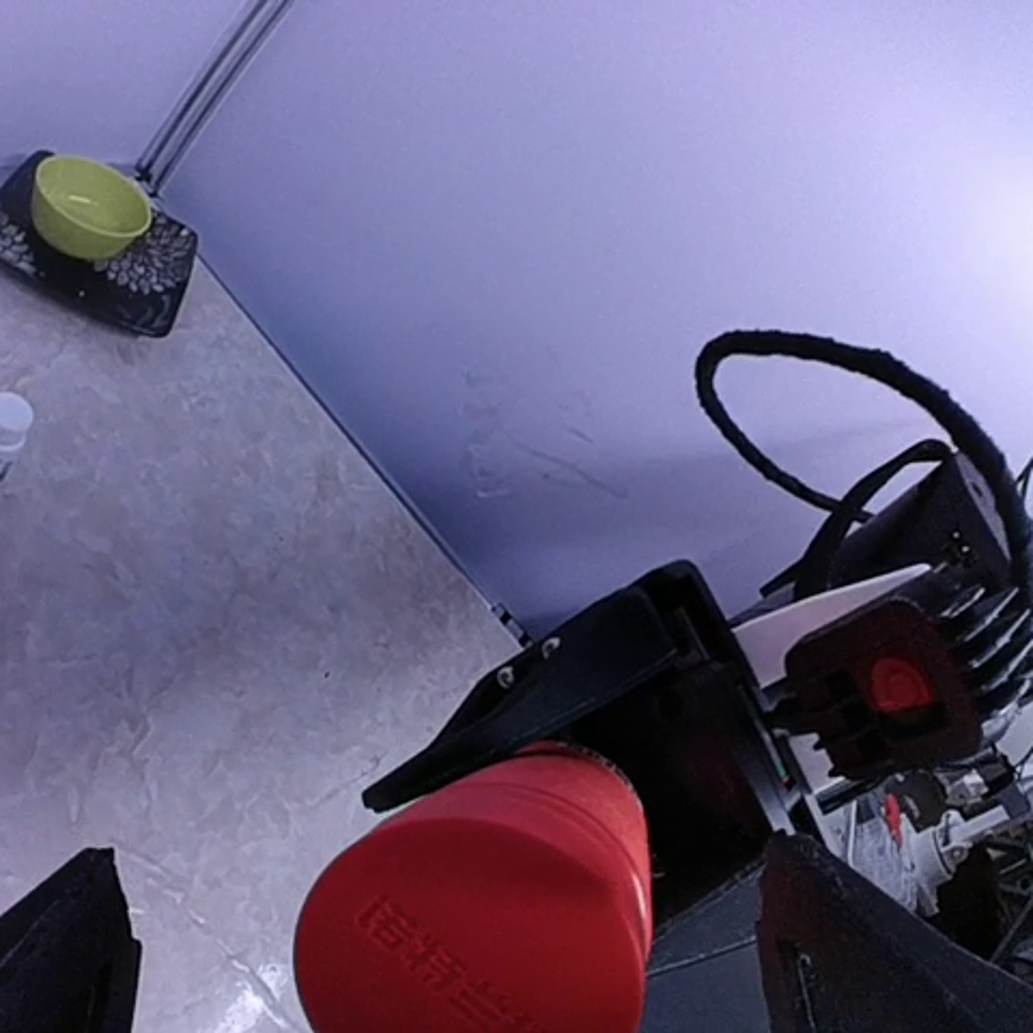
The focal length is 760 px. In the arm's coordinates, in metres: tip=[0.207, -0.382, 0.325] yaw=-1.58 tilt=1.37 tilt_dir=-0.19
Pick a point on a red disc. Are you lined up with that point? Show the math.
Red disc: pixel (491, 913)
Spot straight below the gripper: (445, 893)
Error right in the picture ≈ 0.004 m
Error up in the picture ≈ -0.004 m
Picture right, in the arm's axes = (cos(yaw), sin(yaw)) = (cos(-1.58), sin(-1.58)) = (-0.009, -1.000)
Picture up, in the arm's axes = (-sin(yaw), cos(yaw)) = (1.000, -0.009)
Move = error right × picture right + error up × picture up = 0.004 × (-0.009, -1.000) + (-0.004) × (1.000, -0.009) = (-0.004, -0.004) m
Goal = tip + move = (0.207, -0.382) + (-0.004, -0.004) = (0.203, -0.386) m
Distance to move = √((-0.004)² + (-0.004)²) = 0.006 m
Lined up (within 0.02 m)? 0.006 < 0.02, so yes
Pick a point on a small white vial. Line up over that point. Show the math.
Small white vial: pixel (5, 420)
Spot straight below the gripper: (445, 893)
Error right in the picture ≈ -0.115 m
Error up in the picture ≈ 0.296 m
Picture right, in the arm's axes = (cos(yaw), sin(yaw)) = (cos(-1.58), sin(-1.58)) = (-0.009, -1.000)
Picture up, in the arm's axes = (-sin(yaw), cos(yaw)) = (1.000, -0.009)
Move = error right × picture right + error up × picture up = -0.115 × (-0.009, -1.000) + 0.296 × (1.000, -0.009) = (0.297, 0.112) m
Goal = tip + move = (0.207, -0.382) + (0.297, 0.112) = (0.504, -0.270) m
Distance to move = √(0.297² + 0.112²) = 0.317 m
Lined up before the move (within 0.02 m)? 0.317 ≥ 0.02, so no
